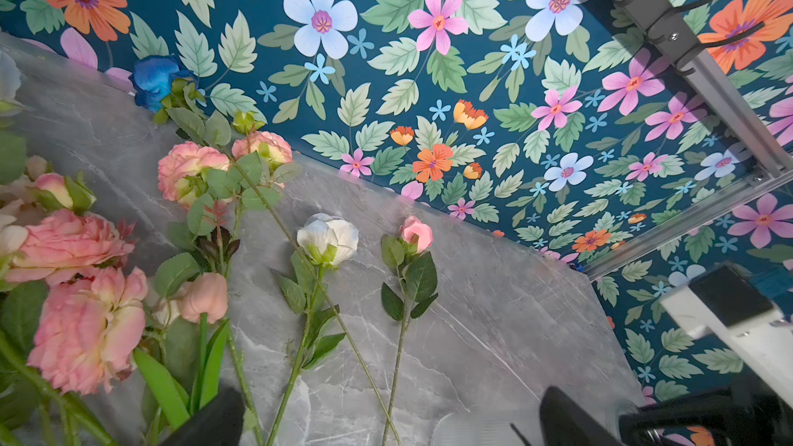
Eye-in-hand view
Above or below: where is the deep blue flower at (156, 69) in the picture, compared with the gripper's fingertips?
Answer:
Above
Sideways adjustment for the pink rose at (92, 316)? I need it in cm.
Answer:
Left: 19.2 centimeters
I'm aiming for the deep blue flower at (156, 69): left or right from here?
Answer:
Left
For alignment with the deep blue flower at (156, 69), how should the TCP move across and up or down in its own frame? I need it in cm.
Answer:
Left: 27.4 centimeters, then up: 8.6 centimeters
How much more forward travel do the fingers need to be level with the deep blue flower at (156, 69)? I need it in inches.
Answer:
Approximately 12.7 inches
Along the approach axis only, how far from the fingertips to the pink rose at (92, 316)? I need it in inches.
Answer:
Approximately 3.4 inches
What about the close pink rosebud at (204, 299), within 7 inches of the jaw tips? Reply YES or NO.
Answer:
NO
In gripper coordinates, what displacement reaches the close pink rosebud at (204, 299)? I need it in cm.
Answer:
Left: 16.0 centimeters, then down: 7.4 centimeters, then forward: 13.9 centimeters
